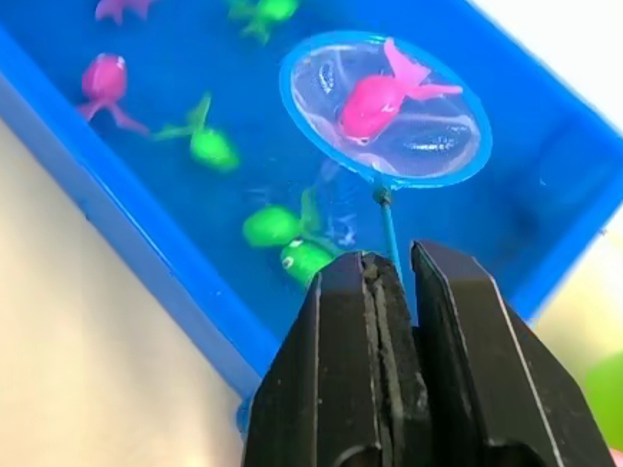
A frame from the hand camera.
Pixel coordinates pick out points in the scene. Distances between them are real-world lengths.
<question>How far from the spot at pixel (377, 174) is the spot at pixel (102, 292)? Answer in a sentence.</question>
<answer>The distance from the spot at pixel (102, 292) to the spot at pixel (377, 174) is 121 mm.</answer>
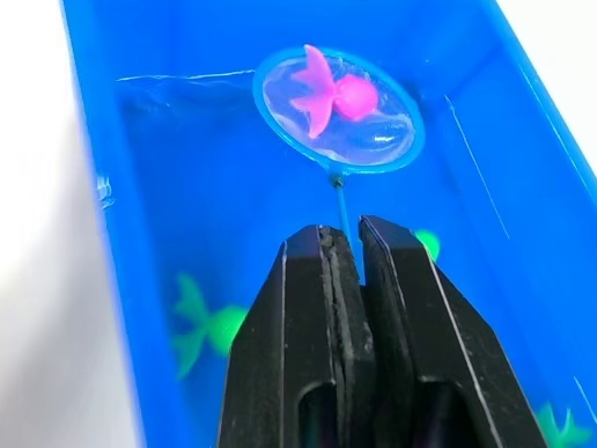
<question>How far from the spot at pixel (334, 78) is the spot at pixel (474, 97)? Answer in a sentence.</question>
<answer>The distance from the spot at pixel (474, 97) to the spot at pixel (334, 78) is 90 mm.</answer>
